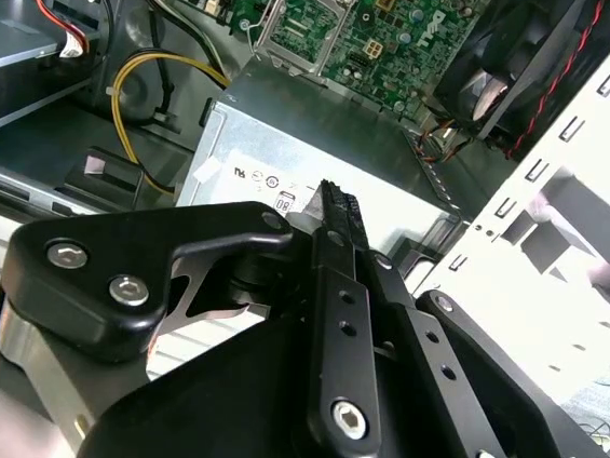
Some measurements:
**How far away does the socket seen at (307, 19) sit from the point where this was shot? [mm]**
Approx. 310 millimeters.

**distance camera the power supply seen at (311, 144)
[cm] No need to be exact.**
Approx. 21 centimeters.

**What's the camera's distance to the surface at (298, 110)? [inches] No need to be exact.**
Approx. 10 inches.

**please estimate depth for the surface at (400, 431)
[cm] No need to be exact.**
Approx. 8 centimeters.

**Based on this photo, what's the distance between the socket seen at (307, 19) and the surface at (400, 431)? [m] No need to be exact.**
Approx. 0.30 meters.

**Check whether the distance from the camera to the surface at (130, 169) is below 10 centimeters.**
Nope.

